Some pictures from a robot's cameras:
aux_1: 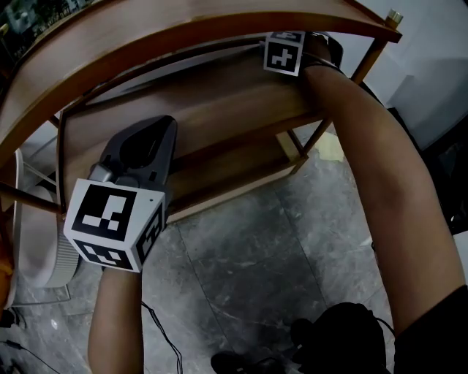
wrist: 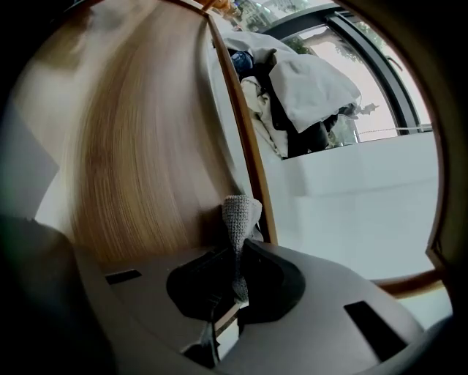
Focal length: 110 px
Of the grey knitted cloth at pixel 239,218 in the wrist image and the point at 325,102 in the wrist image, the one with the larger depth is the point at 325,102 in the wrist image.
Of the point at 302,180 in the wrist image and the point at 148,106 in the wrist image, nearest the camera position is the point at 148,106 in the wrist image.
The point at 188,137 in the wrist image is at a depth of 102 mm.
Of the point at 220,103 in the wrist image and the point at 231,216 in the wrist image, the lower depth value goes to the point at 231,216 in the wrist image.
